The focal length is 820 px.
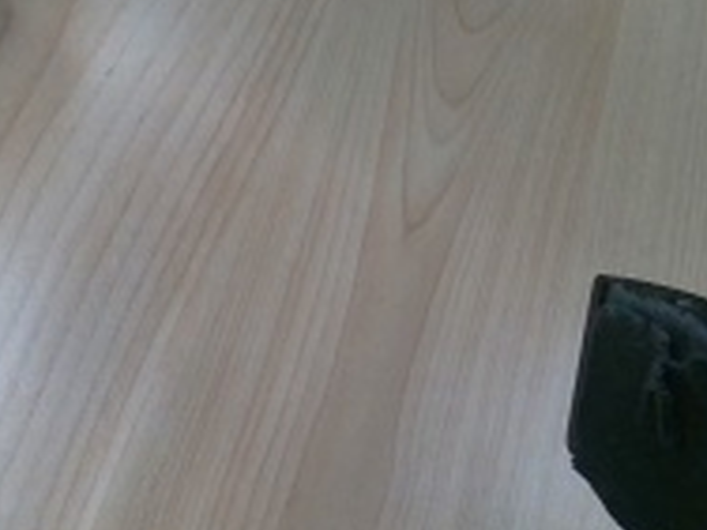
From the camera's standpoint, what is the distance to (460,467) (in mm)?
212

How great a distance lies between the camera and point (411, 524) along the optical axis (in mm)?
202

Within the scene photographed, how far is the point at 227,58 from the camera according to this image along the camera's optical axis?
0.239 meters

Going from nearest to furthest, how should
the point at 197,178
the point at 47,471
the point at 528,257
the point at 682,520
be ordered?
the point at 682,520, the point at 47,471, the point at 197,178, the point at 528,257

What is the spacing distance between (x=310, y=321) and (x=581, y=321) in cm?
7.7

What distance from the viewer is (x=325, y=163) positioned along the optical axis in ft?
0.772

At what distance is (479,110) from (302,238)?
2.88 inches

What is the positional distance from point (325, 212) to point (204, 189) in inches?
1.33

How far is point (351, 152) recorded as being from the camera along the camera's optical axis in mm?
239

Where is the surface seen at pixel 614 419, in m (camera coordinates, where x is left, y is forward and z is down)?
(-0.025, 0.087, 0.015)

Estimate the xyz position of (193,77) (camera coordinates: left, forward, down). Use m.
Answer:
(0.046, 0.233, -0.054)

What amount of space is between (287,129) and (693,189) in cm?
12.6

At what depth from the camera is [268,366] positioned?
20.6 centimetres

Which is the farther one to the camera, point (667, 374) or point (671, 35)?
point (671, 35)

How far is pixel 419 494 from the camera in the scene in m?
0.205

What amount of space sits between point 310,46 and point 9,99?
90mm

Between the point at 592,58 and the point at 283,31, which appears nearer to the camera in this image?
the point at 283,31

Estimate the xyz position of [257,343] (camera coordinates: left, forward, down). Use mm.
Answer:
(25, 207, 20)

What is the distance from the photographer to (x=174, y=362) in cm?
19.8

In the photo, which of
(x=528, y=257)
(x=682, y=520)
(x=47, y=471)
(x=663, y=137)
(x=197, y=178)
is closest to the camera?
(x=682, y=520)

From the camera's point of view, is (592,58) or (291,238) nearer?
(291,238)

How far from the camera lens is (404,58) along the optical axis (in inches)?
10.20
